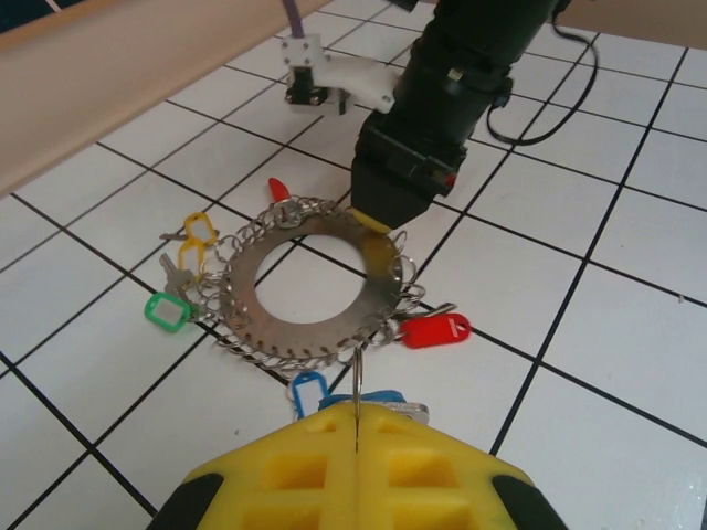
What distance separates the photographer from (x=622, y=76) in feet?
1.593

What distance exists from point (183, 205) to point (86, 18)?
25.9cm

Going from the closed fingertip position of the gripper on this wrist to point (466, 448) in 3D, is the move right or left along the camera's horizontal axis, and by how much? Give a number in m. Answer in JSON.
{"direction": "right", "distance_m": 0.018}

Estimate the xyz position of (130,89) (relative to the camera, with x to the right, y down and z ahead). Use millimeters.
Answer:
(-273, -220, 537)

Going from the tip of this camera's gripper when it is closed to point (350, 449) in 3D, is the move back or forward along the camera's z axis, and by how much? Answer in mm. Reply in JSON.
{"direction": "back", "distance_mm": 22}

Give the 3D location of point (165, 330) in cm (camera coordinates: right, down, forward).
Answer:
(-13.5, 4.6, 31.6)

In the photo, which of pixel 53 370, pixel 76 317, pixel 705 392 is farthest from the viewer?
pixel 76 317

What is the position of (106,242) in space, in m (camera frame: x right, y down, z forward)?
(-0.215, -0.022, 0.380)

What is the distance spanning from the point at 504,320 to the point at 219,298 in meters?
0.207

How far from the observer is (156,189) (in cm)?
42.3

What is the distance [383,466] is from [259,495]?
1.9cm

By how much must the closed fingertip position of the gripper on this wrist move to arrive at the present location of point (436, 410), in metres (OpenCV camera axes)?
(0.050, 0.052, 0.169)

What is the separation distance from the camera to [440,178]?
26.7cm

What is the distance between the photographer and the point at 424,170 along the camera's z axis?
0.872 ft

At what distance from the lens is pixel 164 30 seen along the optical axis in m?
0.542

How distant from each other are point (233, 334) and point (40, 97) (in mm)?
373

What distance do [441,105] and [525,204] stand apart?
0.161 m

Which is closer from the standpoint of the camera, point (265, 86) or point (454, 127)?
point (454, 127)

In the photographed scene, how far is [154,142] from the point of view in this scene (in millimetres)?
475

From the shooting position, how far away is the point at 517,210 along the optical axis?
365mm

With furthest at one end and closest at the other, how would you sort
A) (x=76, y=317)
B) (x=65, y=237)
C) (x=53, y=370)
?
(x=65, y=237), (x=76, y=317), (x=53, y=370)

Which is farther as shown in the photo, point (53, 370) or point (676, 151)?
point (676, 151)

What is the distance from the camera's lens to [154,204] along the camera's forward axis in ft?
1.340

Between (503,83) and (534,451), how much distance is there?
0.687 ft

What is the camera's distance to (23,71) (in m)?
0.443

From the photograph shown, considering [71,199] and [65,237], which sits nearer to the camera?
[65,237]

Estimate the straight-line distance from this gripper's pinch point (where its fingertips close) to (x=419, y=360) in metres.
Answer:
0.198
